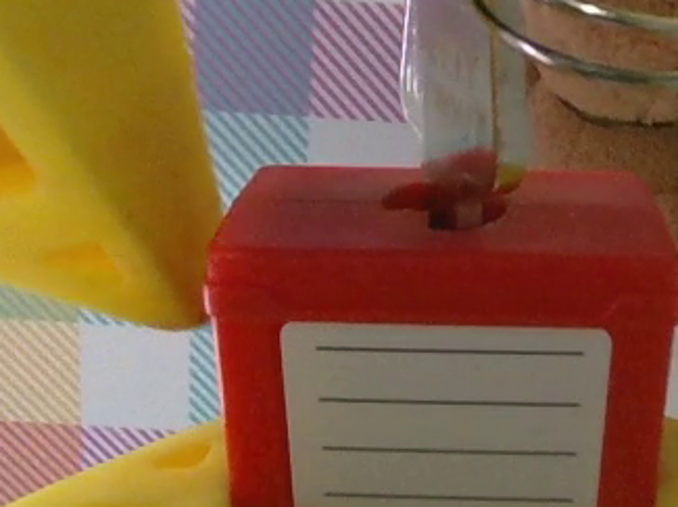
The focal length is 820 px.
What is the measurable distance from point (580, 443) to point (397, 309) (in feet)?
0.063

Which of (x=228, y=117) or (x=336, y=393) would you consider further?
(x=228, y=117)

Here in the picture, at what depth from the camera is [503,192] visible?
2.82 inches

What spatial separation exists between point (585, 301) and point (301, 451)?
2.7 centimetres

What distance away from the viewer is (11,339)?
691mm

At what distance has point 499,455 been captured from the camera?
7.0cm

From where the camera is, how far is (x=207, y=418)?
69.3 centimetres

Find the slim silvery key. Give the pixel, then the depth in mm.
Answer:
[451,82], 71 mm

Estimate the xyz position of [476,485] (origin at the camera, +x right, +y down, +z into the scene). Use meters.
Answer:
(0.012, 0.020, 0.071)

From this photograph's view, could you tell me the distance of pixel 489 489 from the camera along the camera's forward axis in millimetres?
71

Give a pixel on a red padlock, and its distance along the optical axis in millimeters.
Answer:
(445, 280), 64 millimeters

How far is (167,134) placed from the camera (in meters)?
0.079

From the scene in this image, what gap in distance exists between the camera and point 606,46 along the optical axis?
1.211 ft

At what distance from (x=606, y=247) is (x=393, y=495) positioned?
28 millimetres

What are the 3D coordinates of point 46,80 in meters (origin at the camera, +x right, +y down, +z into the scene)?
(-0.021, -0.012, 0.060)

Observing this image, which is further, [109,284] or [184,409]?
[184,409]

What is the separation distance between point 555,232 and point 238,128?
57.0 cm

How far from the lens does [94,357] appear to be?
0.688 metres
